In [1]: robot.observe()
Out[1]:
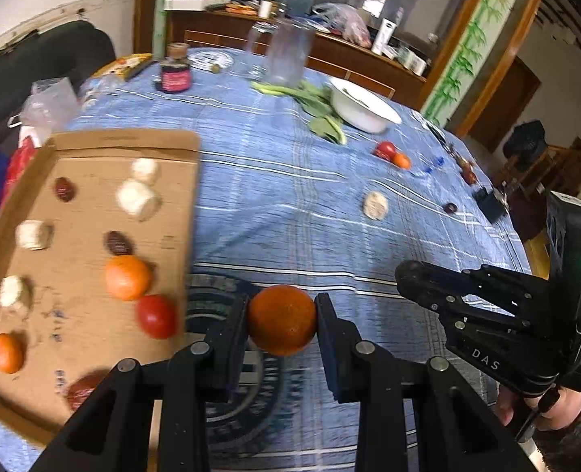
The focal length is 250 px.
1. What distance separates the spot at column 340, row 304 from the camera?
Maybe 214mm.
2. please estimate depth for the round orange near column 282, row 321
Its depth is about 101mm.
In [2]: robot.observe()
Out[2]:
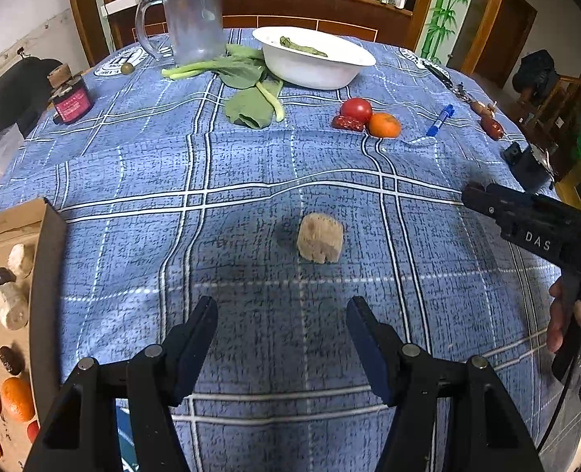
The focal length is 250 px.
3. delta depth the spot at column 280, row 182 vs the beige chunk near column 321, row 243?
Just about 45mm.
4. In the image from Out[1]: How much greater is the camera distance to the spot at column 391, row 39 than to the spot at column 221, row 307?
About 586mm further away.
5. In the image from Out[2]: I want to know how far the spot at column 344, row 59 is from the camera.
The camera is 262mm from the spot at column 344, row 59.
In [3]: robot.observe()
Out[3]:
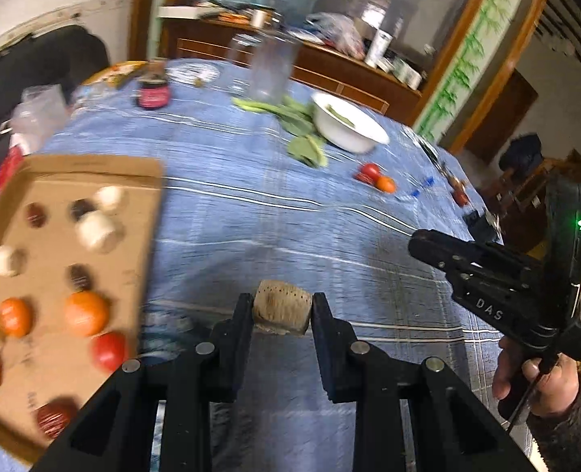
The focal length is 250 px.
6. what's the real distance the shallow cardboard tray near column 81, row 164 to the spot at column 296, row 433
The distance is about 335mm.
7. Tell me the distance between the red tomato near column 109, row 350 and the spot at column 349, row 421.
About 196mm apart.
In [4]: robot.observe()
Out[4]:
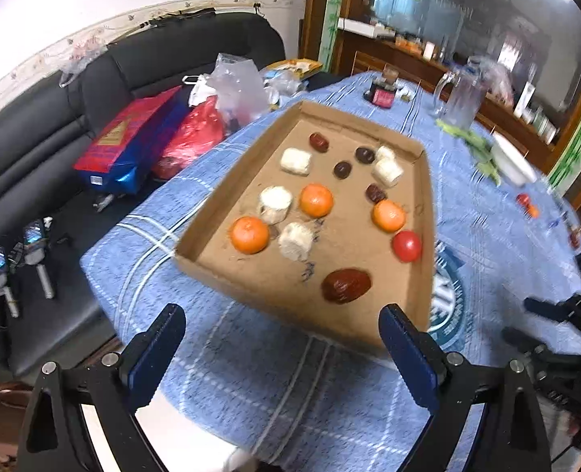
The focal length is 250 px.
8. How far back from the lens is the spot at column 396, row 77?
Roughly 404mm.
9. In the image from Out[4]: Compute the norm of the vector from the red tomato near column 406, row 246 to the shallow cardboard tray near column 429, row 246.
They're about 24mm apart.
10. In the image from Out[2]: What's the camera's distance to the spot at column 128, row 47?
338mm from the camera.
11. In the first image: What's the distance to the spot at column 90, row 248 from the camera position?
It's roughly 166mm from the lens.
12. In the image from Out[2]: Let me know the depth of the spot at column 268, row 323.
140mm.
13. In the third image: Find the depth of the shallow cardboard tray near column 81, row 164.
193mm.
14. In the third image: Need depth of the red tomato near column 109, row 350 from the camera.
123mm, roughly.
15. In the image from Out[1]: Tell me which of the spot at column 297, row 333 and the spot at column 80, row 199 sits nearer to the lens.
The spot at column 297, row 333 is the nearer one.
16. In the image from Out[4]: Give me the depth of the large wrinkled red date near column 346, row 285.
About 189mm.
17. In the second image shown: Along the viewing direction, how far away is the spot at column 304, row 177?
The camera is 189mm from the spot at column 304, row 177.
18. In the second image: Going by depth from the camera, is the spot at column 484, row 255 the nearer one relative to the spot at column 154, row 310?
No.
